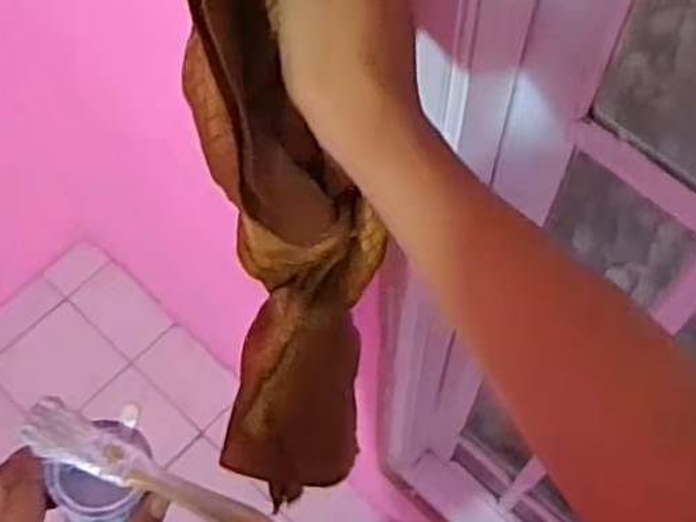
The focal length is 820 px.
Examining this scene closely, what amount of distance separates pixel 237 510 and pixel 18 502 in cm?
12.1

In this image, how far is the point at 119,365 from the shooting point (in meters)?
2.512

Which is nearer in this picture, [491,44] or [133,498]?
[133,498]

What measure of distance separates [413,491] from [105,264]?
1.294 m

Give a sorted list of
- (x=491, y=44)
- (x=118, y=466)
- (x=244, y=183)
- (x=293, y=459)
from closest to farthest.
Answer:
(x=244, y=183), (x=118, y=466), (x=491, y=44), (x=293, y=459)

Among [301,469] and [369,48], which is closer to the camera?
[369,48]

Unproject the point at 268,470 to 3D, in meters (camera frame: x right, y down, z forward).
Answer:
(-0.073, 0.195, 0.754)

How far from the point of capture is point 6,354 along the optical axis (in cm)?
249.1

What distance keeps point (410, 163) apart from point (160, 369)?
231.9cm

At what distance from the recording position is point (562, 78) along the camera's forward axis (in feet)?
1.941

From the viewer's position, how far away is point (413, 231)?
35.3cm

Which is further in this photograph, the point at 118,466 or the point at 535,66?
the point at 535,66

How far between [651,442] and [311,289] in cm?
35.5

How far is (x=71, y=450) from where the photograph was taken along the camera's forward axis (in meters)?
0.455

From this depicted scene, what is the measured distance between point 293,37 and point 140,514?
27.9cm

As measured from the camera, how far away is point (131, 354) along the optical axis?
2507 millimetres

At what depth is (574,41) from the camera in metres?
0.559

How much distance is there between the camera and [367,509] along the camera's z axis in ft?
7.047

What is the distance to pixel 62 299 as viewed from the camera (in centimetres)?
250.8

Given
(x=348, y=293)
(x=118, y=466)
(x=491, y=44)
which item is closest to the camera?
(x=118, y=466)

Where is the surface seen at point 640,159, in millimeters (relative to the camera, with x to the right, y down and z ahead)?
(217, -75, 599)

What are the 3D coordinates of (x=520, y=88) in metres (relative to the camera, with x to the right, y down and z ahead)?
(0.133, -0.134, 0.631)

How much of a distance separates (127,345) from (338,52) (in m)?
2.298
